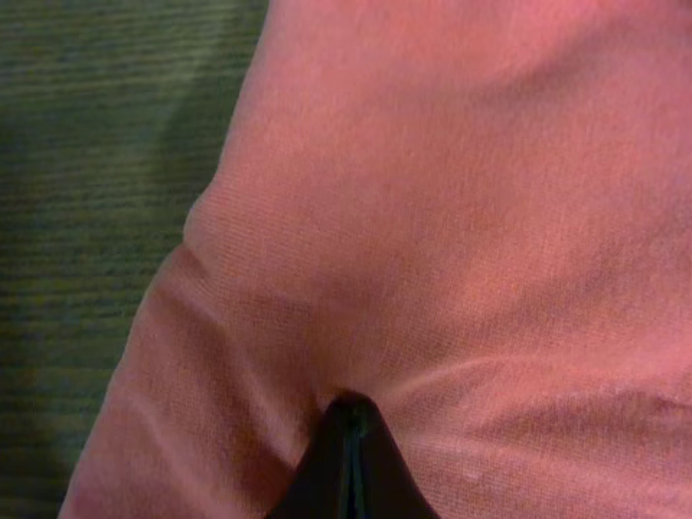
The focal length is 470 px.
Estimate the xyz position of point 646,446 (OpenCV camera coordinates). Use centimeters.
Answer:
(6.1, 3.8, 9.3)

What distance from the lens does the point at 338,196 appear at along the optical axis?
10.7 cm

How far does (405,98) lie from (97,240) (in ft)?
0.27

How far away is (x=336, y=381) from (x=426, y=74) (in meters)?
0.07

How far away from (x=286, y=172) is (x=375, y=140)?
0.072 ft

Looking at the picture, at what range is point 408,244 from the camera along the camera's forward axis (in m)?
0.10

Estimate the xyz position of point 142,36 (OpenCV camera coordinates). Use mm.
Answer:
(-52, -57, 120)

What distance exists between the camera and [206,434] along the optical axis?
103 mm

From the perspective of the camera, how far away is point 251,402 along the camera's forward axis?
104mm

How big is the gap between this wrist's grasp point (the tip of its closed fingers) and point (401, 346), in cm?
2.0

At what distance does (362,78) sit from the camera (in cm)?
11.0

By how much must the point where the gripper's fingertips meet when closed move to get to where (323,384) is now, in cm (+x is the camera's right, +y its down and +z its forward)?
(-0.6, -0.6, 0.9)

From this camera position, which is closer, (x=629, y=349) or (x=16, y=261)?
(x=629, y=349)

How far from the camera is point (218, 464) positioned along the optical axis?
0.10 metres

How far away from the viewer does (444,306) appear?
10.2 cm

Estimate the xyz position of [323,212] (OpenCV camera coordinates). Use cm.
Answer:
(-0.5, -1.1, 10.7)

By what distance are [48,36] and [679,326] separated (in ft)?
0.55

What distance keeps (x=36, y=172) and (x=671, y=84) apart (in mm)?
152

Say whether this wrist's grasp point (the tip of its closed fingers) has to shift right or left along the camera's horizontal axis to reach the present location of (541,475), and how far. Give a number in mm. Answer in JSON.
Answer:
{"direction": "right", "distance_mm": 39}

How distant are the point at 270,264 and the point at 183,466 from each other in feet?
0.16

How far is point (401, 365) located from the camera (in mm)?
102

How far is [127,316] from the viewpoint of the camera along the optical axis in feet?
0.37

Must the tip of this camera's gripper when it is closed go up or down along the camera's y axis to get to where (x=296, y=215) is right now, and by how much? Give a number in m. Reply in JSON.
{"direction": "up", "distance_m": 0.044}
